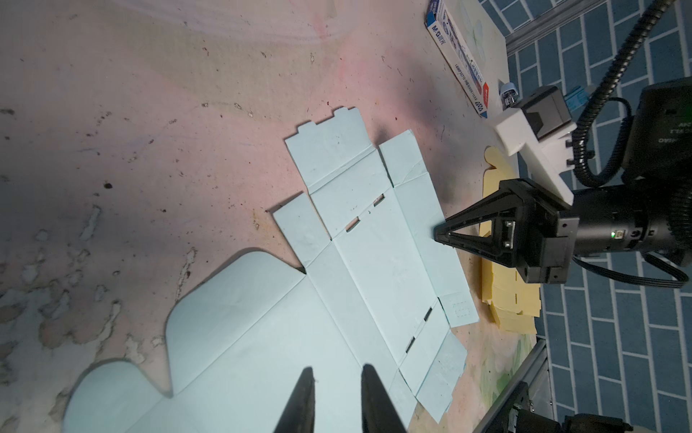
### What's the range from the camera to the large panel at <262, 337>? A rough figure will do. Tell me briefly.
Looks like 167 millimeters.

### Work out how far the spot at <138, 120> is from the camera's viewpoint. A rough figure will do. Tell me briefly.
That's 133 millimeters.

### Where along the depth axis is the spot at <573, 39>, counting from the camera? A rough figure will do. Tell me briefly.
Close to 579 millimeters.

